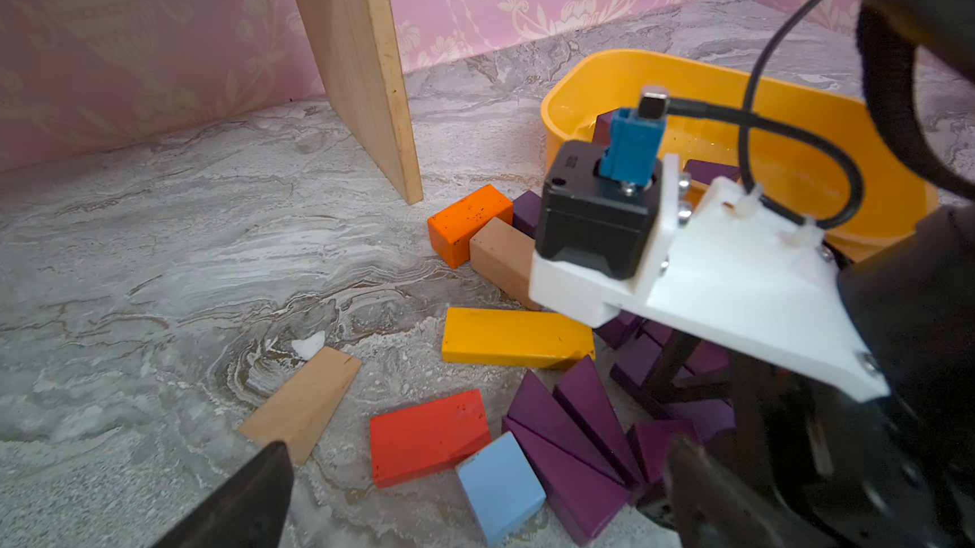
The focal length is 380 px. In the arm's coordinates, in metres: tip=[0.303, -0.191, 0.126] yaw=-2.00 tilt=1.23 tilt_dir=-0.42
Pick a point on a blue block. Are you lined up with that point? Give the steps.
Blue block: pixel (501, 484)
Going straight down, the gripper lands at: (481, 523)
Offset right in the picture ≈ 0.008 m
Offset up in the picture ≈ 0.013 m
Picture right, in the arm's axes = (cos(yaw), sin(yaw)) = (cos(-2.00), sin(-2.00)) = (-0.416, -0.909)
Picture up, in the arm's axes = (-sin(yaw), cos(yaw)) = (0.909, -0.416)
Move = offset right × picture right + offset up × picture up = 0.008 × (-0.416, -0.909) + 0.013 × (0.909, -0.416) = (0.008, -0.013) m
Target = tip + move = (0.303, -0.191) + (0.008, -0.013) = (0.311, -0.204) m
Distance to move = √(0.008² + (-0.013)²) = 0.015 m
Lined up (within 0.02 m)? 0.015 < 0.02, so yes
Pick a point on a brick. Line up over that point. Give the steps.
Brick: pixel (425, 437)
Going straight down, the gripper lands at: (481, 523)
Offset right in the picture ≈ -0.029 m
Offset up in the picture ≈ 0.036 m
Picture right, in the arm's axes = (cos(yaw), sin(yaw)) = (cos(-2.00), sin(-2.00)) = (-0.416, -0.909)
Picture up, in the arm's axes = (-sin(yaw), cos(yaw)) = (0.909, -0.416)
Move = offset right × picture right + offset up × picture up = -0.029 × (-0.416, -0.909) + 0.036 × (0.909, -0.416) = (0.045, 0.011) m
Target = tip + move = (0.303, -0.191) + (0.045, 0.011) = (0.348, -0.180) m
Distance to move = √(0.045² + 0.011²) = 0.046 m
Lined up already (within 0.02 m)? 0.046 ≥ 0.02, so no
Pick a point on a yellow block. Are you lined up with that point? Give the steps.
Yellow block: pixel (489, 336)
Going straight down, the gripper lands at: (481, 523)
Offset right in the picture ≈ 0.005 m
Offset up in the picture ≈ 0.089 m
Picture right, in the arm's axes = (cos(yaw), sin(yaw)) = (cos(-2.00), sin(-2.00)) = (-0.416, -0.909)
Picture up, in the arm's axes = (-sin(yaw), cos(yaw)) = (0.909, -0.416)
Move = offset right × picture right + offset up × picture up = 0.005 × (-0.416, -0.909) + 0.089 × (0.909, -0.416) = (0.079, -0.042) m
Target = tip + move = (0.303, -0.191) + (0.079, -0.042) = (0.382, -0.233) m
Distance to move = √(0.079² + (-0.042)²) = 0.089 m
Lined up (within 0.02 m)? 0.089 ≥ 0.02, so no
